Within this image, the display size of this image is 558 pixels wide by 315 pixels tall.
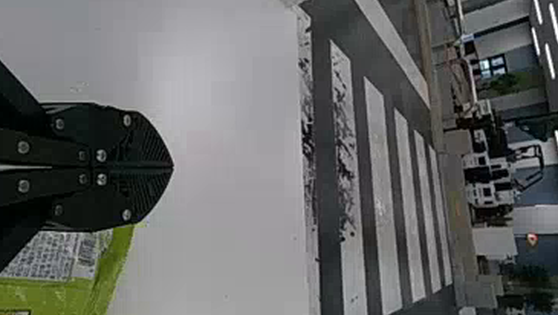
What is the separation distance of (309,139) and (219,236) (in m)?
1.845

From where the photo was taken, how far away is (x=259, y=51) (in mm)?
543

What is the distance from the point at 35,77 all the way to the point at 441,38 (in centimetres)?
865.7

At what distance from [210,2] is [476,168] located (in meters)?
9.014

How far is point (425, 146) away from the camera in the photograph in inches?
209.74

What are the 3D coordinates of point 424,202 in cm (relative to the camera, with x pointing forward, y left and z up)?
(464.0, -201.4, -62.9)

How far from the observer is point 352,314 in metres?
2.320

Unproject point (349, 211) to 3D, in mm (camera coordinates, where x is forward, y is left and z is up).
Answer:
(2553, -536, -417)

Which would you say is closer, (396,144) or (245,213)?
(245,213)

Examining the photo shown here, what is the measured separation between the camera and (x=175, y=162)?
37.0 centimetres

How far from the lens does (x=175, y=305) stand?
33.7 centimetres

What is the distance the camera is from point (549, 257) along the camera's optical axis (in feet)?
36.267

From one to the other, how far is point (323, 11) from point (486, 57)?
13335 millimetres

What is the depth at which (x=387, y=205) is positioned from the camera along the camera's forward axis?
10.843ft

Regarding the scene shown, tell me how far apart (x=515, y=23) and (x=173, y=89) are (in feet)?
53.718

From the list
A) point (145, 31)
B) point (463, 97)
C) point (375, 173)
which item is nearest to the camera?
point (145, 31)

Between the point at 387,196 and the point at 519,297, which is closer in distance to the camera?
the point at 387,196

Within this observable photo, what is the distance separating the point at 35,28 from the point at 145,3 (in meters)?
0.131

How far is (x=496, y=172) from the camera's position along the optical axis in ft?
27.623

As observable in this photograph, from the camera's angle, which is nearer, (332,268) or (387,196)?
(332,268)

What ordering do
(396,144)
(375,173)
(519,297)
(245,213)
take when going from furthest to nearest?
1. (519,297)
2. (396,144)
3. (375,173)
4. (245,213)

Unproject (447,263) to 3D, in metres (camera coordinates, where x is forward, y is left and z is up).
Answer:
(5.198, -2.629, -1.668)

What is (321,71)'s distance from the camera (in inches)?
100.12
